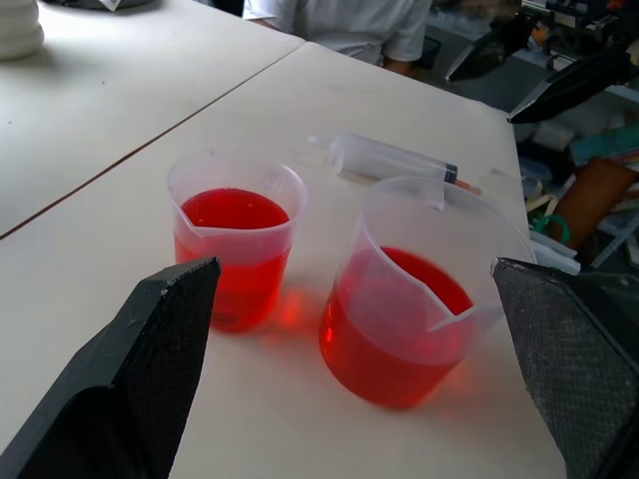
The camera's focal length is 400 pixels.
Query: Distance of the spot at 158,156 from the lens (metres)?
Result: 0.346m.
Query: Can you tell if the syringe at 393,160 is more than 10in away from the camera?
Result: Yes.
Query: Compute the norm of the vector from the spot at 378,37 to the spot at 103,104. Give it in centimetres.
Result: 83.0cm.
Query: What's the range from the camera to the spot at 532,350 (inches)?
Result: 3.1in.
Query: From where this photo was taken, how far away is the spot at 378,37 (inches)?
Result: 40.0in.
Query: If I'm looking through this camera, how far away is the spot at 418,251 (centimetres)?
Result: 25.3cm.
